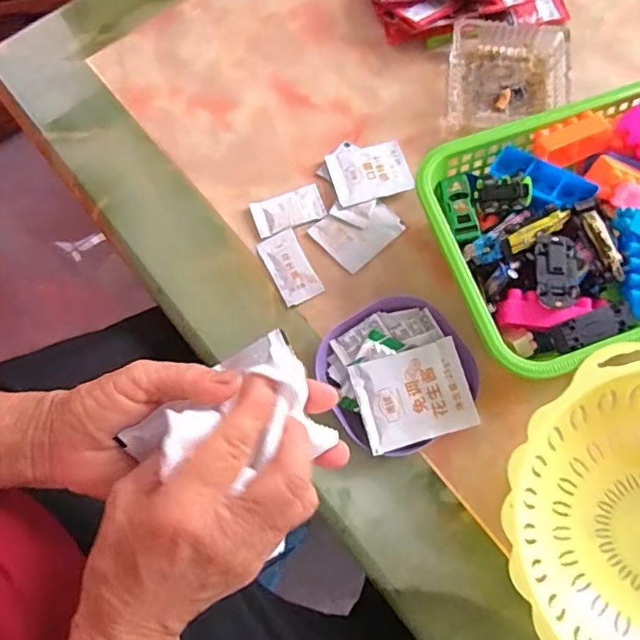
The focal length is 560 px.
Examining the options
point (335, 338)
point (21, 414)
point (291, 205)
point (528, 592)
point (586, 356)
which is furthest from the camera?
point (291, 205)

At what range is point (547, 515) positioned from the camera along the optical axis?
17.66 inches

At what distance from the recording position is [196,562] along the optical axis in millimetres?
253

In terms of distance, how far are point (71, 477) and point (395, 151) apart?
44.0 cm

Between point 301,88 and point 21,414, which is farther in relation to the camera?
point 301,88

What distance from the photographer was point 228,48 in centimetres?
63.7

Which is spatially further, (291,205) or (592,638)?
(291,205)

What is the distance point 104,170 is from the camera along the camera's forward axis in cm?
58.8

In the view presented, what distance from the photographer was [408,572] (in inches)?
18.41

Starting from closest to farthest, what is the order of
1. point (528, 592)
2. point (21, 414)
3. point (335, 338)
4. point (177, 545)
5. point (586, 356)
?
point (177, 545) → point (21, 414) → point (528, 592) → point (586, 356) → point (335, 338)

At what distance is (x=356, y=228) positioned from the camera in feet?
1.835

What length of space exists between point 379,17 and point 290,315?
1.177ft

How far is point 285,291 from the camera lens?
1.787 feet

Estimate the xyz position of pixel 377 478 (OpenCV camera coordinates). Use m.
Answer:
(0.050, 0.139, 0.491)

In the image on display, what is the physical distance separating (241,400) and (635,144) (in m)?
0.440

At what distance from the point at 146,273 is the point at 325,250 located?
0.589 ft

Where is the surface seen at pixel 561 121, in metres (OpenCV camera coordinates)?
(0.217, -0.178, 0.505)

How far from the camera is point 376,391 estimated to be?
485 millimetres

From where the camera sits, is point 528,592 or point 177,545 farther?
point 528,592

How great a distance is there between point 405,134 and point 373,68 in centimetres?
8.9

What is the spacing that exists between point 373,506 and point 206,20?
56.1 centimetres

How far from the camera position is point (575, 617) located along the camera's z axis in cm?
41.3

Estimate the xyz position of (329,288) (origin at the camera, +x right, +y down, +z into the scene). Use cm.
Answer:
(1.0, -3.0, 54.4)
